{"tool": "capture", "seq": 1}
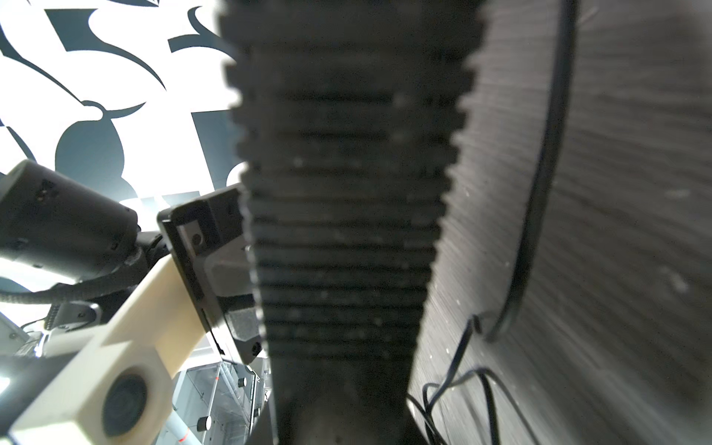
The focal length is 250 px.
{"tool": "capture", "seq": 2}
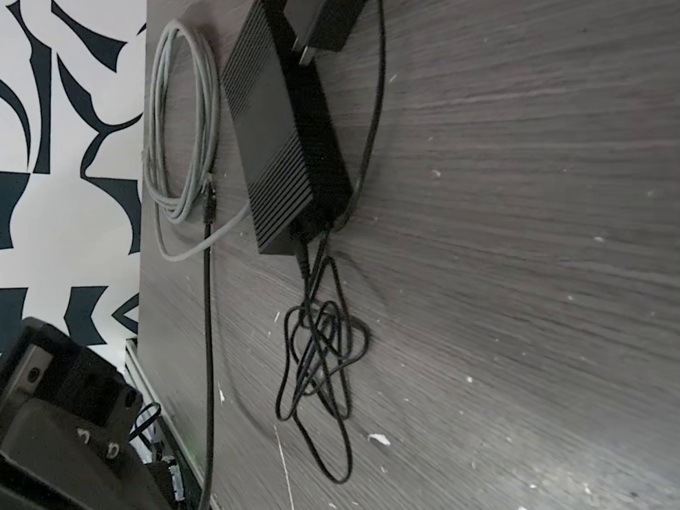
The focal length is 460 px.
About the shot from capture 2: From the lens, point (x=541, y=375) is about 7.5 inches away.
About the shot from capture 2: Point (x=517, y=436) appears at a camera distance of 7.7 inches.
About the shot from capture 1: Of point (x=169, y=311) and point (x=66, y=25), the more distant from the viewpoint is point (x=66, y=25).
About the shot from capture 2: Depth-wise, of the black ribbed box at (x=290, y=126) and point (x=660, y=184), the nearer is point (x=660, y=184).
